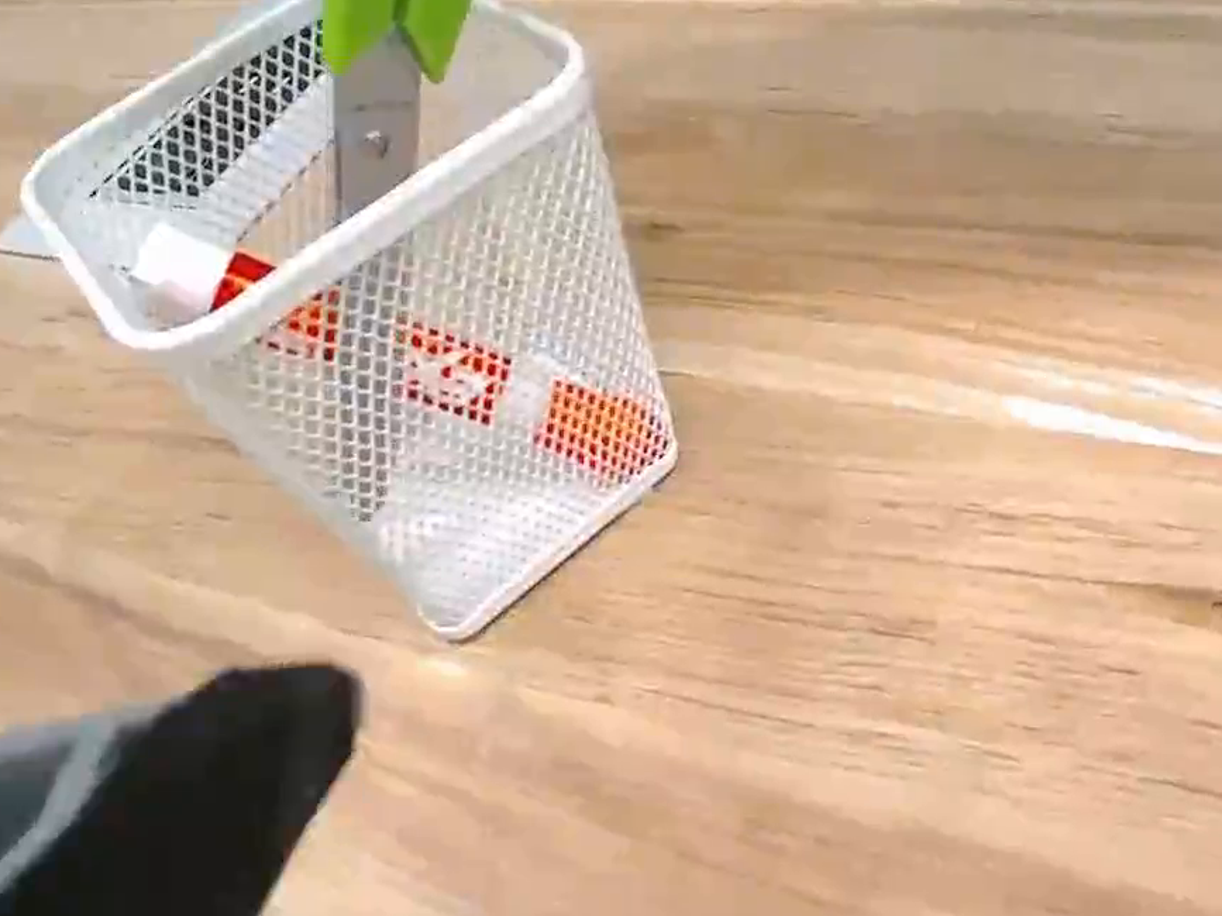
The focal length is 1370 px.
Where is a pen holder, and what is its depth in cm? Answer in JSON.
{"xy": [441, 374], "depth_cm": 25.7}
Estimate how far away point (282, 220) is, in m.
0.313
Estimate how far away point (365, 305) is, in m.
0.235
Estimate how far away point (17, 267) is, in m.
0.469
